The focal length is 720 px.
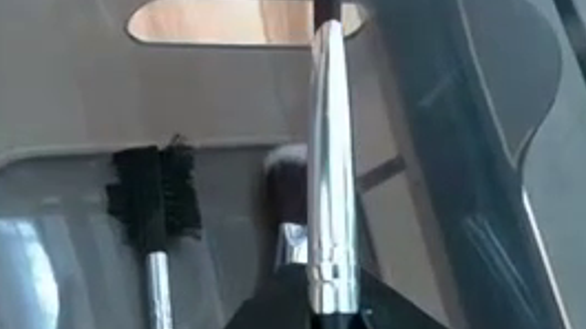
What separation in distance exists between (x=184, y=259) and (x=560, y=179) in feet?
5.087

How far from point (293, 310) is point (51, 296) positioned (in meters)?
0.108

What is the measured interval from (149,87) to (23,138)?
35mm

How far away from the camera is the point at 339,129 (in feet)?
0.342

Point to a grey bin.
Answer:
[454,102]

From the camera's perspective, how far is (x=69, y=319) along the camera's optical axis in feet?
0.575

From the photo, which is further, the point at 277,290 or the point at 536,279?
the point at 536,279

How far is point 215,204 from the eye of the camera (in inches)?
8.04

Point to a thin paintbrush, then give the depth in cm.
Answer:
(326, 149), 10.3 cm

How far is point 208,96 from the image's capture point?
0.195m

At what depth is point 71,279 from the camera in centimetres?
17.9

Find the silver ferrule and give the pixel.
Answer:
(326, 261)

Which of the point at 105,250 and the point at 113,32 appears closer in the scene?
the point at 113,32

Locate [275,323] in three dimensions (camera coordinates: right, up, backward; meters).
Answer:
(-0.002, -0.018, -0.082)

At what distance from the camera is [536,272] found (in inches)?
9.16

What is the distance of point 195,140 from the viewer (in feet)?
0.683

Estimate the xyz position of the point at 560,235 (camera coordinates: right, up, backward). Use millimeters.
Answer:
(564, -150, -1552)

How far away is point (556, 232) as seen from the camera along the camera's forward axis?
1547mm

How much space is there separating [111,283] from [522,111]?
0.380ft

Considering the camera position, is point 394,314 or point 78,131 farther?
point 78,131
